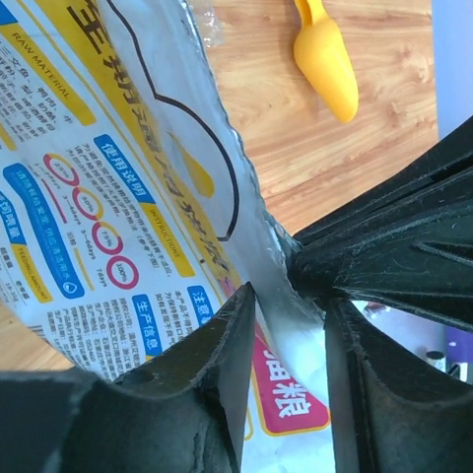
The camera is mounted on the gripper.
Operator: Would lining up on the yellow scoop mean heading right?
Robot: yes
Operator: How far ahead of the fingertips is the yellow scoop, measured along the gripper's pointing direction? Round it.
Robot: ~15 in
